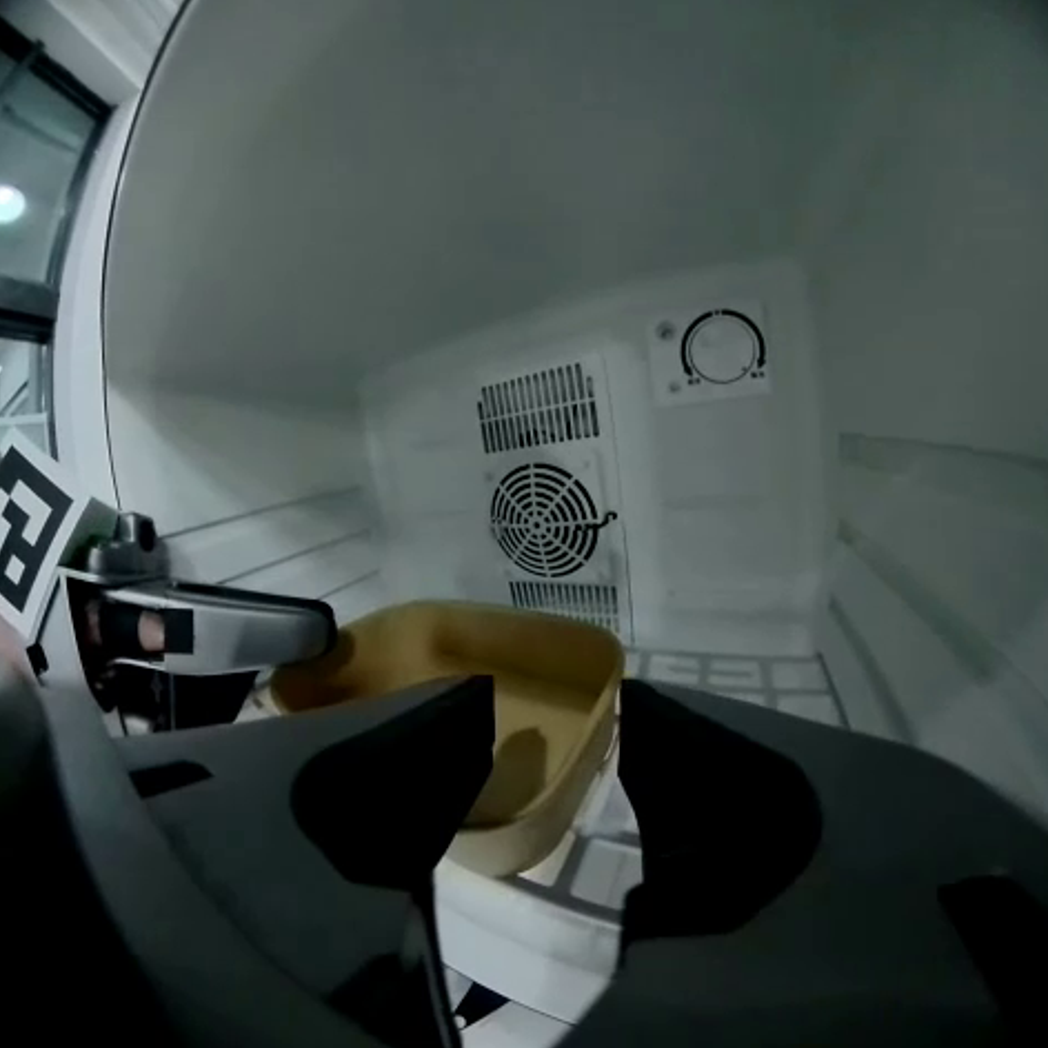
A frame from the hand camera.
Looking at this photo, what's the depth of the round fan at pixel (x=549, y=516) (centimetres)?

Relative to the camera, the round fan at pixel (x=549, y=516) sits at a depth of 21.9 cm.

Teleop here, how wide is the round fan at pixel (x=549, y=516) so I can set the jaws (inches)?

The round fan at pixel (x=549, y=516) is roughly 3.3 in across.

